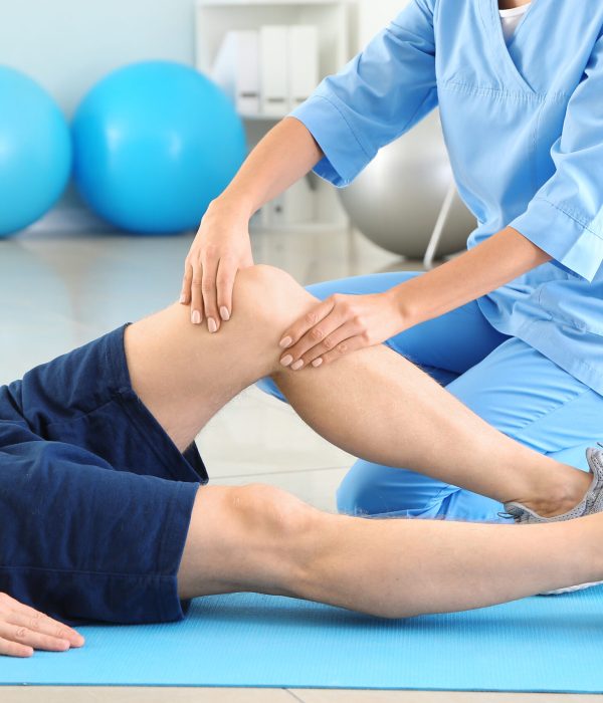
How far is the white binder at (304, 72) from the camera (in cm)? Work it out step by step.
Endpoints: (294, 25), (294, 108)
True size ≈ 35.4 cm
Apparent size = 108 - 25 = 83 px
Focal length ≈ 1880 px
Distance = focal length * true size / apparent size = 1880 * 35.4 / 83 = 801.8 cm
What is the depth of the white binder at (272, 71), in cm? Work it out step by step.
Endpoints: (273, 25), (275, 116)
True size ≈ 39.0 cm
Apparent size = sqrt((275 - 273)^2 + (116 - 25)^2) = 91 px
Distance = focal length * true size / apparent size = 1880 * 39.0 / 91 = 805.7 cm
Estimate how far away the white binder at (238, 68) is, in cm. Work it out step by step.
Endpoints: (243, 30), (243, 116)
True size ≈ 37.4 cm
Apparent size = 116 - 30 = 86 px
Distance = focal length * true size / apparent size = 1880 * 37.4 / 86 = 817.6 cm
